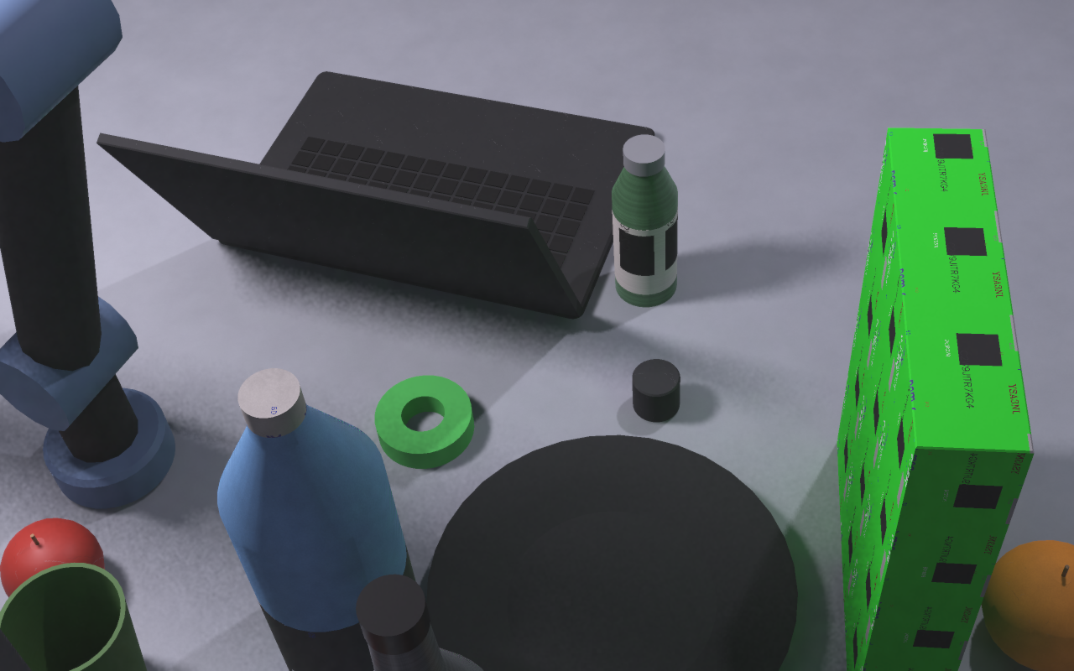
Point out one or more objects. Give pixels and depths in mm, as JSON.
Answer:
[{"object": "plate", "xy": [613, 565], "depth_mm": 949}]

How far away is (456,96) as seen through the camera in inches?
49.49

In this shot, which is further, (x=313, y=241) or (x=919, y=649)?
(x=313, y=241)

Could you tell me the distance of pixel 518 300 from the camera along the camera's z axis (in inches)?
42.88

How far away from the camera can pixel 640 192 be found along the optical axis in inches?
39.87

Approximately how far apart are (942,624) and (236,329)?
1.970ft

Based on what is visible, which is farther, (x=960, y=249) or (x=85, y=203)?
(x=85, y=203)

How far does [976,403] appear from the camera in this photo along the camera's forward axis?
652 millimetres

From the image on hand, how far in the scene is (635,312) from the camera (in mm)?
1096

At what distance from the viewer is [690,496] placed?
969mm

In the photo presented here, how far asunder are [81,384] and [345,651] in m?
0.28

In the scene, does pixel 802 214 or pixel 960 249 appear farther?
pixel 802 214

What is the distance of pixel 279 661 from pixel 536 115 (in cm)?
53.8

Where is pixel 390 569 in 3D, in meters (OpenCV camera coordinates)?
(-0.079, 0.127, 0.760)

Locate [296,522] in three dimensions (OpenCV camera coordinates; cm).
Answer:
(-11.9, 9.2, 69.5)

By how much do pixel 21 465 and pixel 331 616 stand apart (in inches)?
15.82

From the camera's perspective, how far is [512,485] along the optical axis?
97.8 centimetres

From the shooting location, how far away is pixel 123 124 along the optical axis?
1.28m
